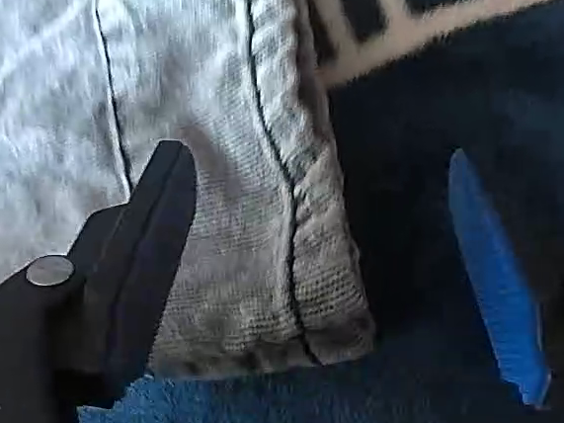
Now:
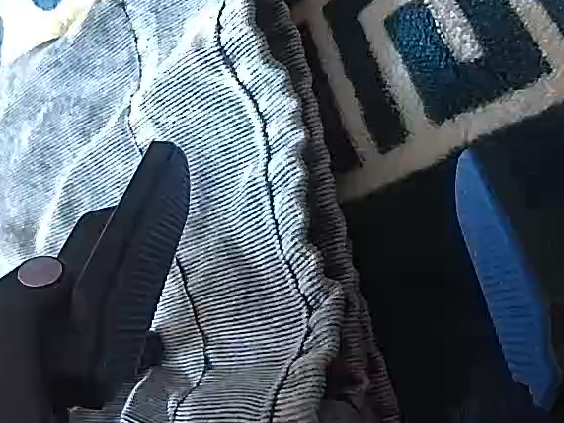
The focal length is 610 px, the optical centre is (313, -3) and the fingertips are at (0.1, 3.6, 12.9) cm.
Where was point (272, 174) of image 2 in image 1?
[255, 49]
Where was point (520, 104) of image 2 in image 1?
[492, 4]
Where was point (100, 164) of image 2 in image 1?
[48, 55]
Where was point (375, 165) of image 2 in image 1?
[352, 54]
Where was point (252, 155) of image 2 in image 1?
[232, 35]
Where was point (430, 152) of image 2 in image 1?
[408, 41]
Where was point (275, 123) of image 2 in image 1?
[263, 1]
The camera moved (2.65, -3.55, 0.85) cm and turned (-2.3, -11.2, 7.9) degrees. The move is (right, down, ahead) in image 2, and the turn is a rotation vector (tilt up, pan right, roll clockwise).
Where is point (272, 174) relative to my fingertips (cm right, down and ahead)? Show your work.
In image 1: (255, 49)
Lens distortion: small
Corrected for the turn = (255, 49) rotated by (2.3, 11.2, -7.9) degrees = (380, 24)
Shift in y = 24 - 174 = -150 px
Pixels from centre = 24 - (-3) = 27 px
Depth = (focal length * move down - pixels from centre * move ahead) / shift = (610 * (-3.55) - 27 * 0.85) / (-150) = (-2165.5 - 22.95) / (-150) = -2188.45 / (-150) = 14.6 cm
Right of the camera: about -1.0 cm
Down from the camera: about 4.4 cm
From the fingertips = (right, down, depth) - fingertips = (-1.0, 4.4, 14.6) - (0.1, 3.6, 12.9) = (-1.1, 0.8, 1.7) cm
Between the fingers? maybe
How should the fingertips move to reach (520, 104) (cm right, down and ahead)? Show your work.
In image 1: (492, 4)
Lens distortion: noticeable, but triangulation still works here
Corrected for the turn = (492, 4) rotated by (2.3, 11.2, -7.9) degrees = (629, -56)
Shift in y = -56 - 104 = -160 px
Pixels from centre = -56 - (-3) = -53 px
Depth = (focal length * move down - pixels from centre * move ahead) / shift = (610 * (-3.55) - (-53) * 0.85) / (-160) = (-2165.5 - (-45.05)) / (-160) = -2120.45 / (-160) = 13.3 cm
Right of the camera: about 4.7 cm
Down from the camera: about 2.4 cm
From the fingertips = (right, down, depth) - fingertips = (4.7, 2.4, 13.3) - (0.1, 3.6, 12.9) = (4.6, -1.2, 0.4) cm
Between the fingers? maybe
